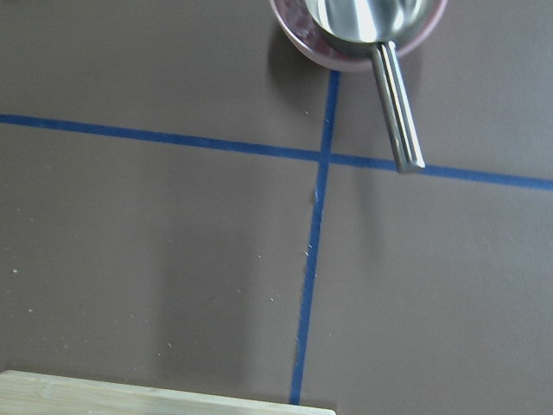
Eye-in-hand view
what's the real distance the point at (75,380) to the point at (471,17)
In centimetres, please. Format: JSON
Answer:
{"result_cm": 52.7}
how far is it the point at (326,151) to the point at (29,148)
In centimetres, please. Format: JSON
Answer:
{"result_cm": 30.1}
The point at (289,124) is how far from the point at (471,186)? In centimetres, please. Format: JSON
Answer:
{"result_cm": 18.7}
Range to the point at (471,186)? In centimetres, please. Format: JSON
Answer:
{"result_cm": 38.7}
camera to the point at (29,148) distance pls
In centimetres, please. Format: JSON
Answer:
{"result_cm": 40.7}
